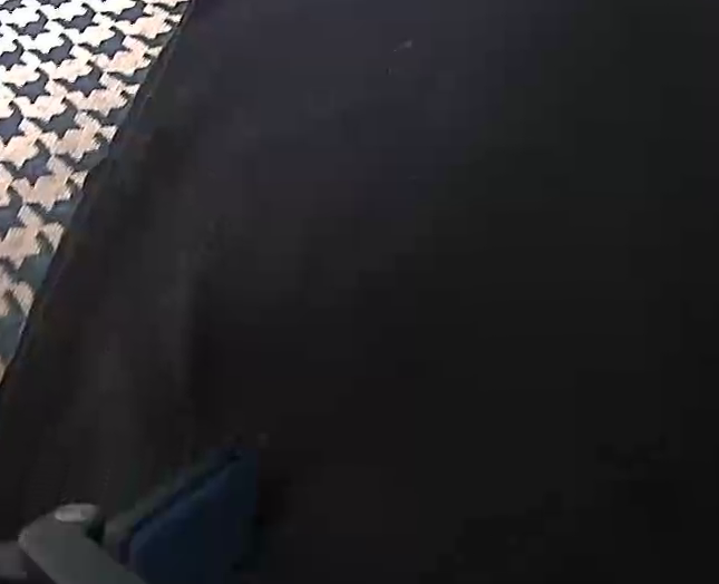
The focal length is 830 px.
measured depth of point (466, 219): 189 mm
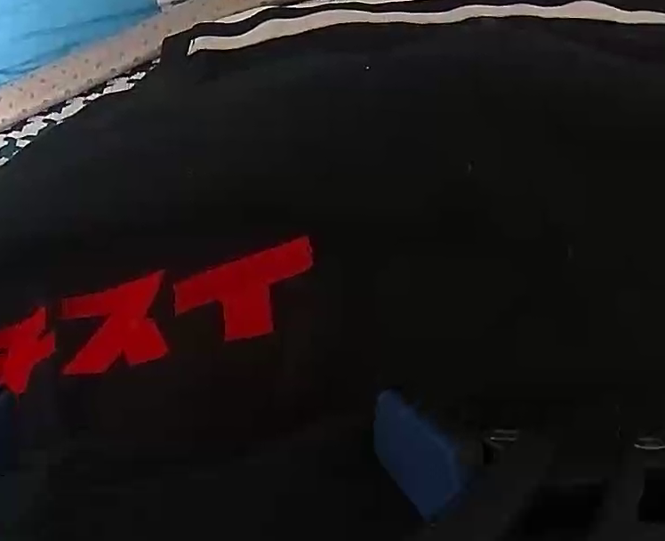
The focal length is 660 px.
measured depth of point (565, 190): 184 mm
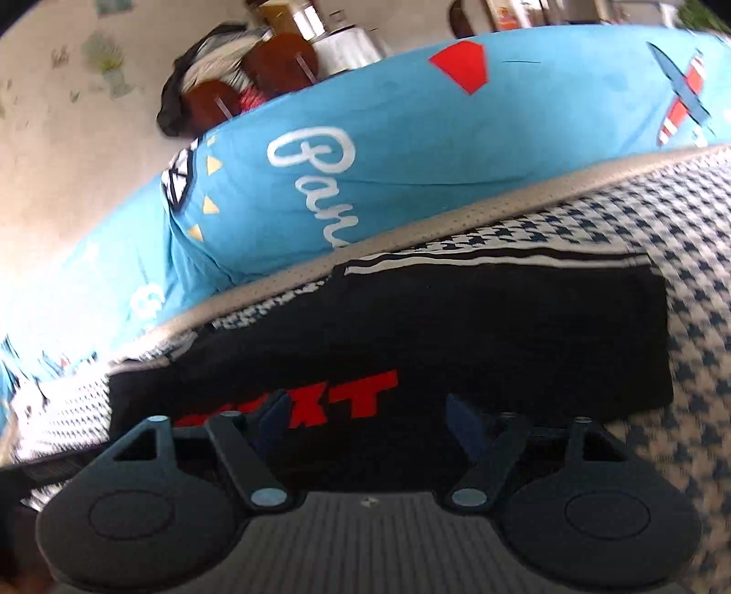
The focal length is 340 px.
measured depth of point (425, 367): 206 mm
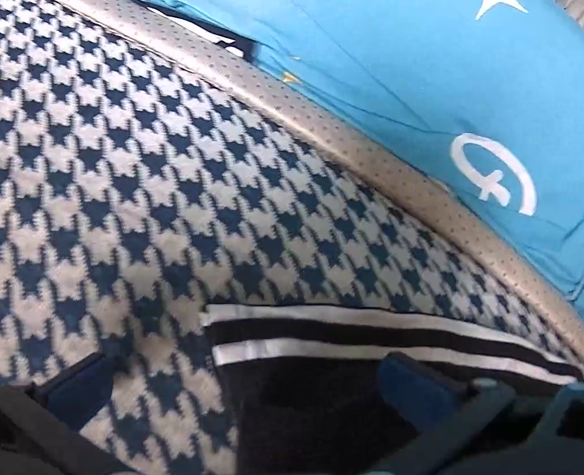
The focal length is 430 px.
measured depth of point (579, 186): 263 mm
